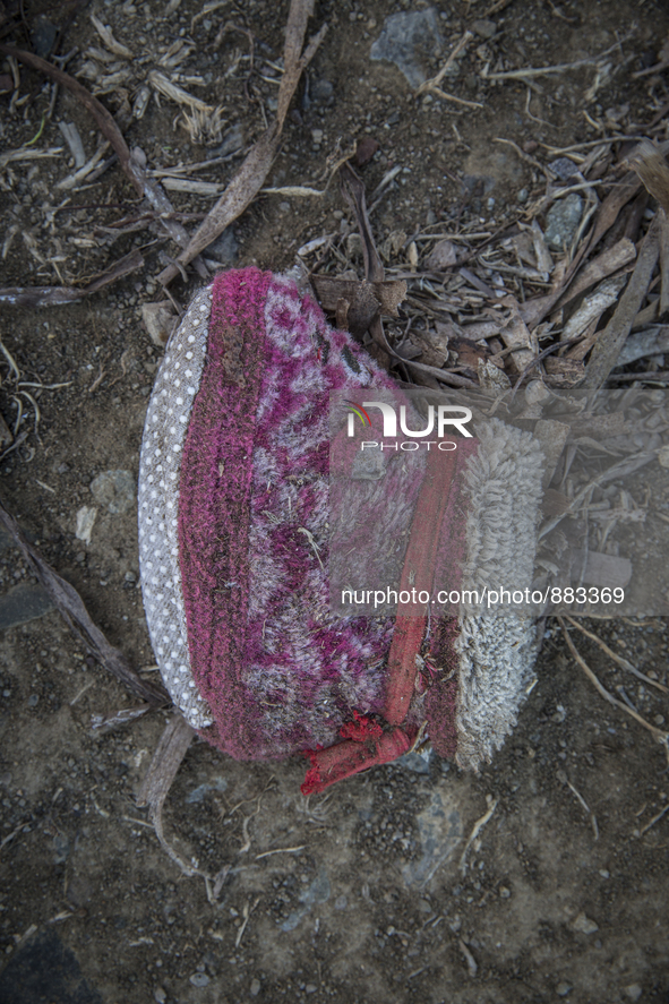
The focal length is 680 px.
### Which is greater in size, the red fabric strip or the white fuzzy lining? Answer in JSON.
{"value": "white fuzzy lining"}

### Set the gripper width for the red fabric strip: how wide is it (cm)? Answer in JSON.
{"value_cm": 1.1}

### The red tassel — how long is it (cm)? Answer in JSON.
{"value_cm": 4.7}

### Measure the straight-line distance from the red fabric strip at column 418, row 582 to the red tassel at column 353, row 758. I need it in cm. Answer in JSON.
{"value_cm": 7.3}

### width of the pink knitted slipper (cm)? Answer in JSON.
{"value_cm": 14.5}

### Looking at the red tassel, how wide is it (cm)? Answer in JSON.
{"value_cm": 1.3}

